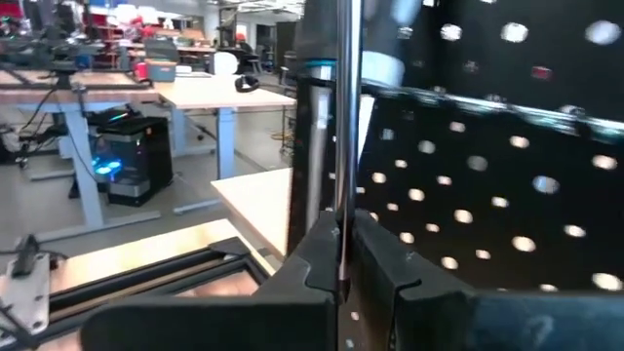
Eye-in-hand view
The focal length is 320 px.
Of the spot at pixel column 536, row 185 and the spot at pixel column 17, row 193, which has the smaller depth?
Answer: the spot at pixel column 536, row 185
Of the peg board near column 507, row 155 and the slim screwdriver shaft near column 343, row 146, which has the smaller depth?
Answer: the slim screwdriver shaft
Of the spot at pixel column 347, row 166 and the spot at pixel column 44, row 87, which has the smaller depth?
Answer: the spot at pixel column 347, row 166
Of the spot at pixel column 536, row 195 and the spot at pixel column 282, row 157, which has the smaller depth?
Answer: the spot at pixel column 536, row 195
I'm wondering how far the peg board near column 507, row 155 is from the slim screwdriver shaft near column 343, row 146.
Answer: 7.5cm
At what distance from the camera does the spot at pixel column 257, row 50 appear?
Answer: 453.2cm
How far off is the spot at pixel column 44, row 87 from the spot at pixel column 347, row 166?
Answer: 200.5cm
